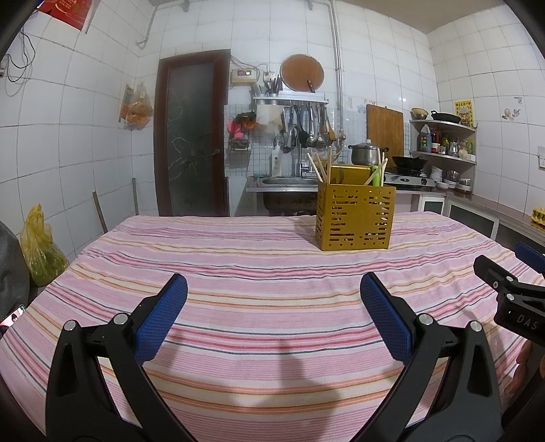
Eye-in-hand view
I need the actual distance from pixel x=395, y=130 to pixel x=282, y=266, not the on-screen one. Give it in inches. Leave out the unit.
75.9
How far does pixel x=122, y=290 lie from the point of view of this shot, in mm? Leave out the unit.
235
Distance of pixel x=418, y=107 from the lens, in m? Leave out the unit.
1.581
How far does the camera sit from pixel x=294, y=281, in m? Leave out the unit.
0.296
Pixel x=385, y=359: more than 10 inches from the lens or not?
Nope
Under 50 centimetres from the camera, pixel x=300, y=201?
Nope
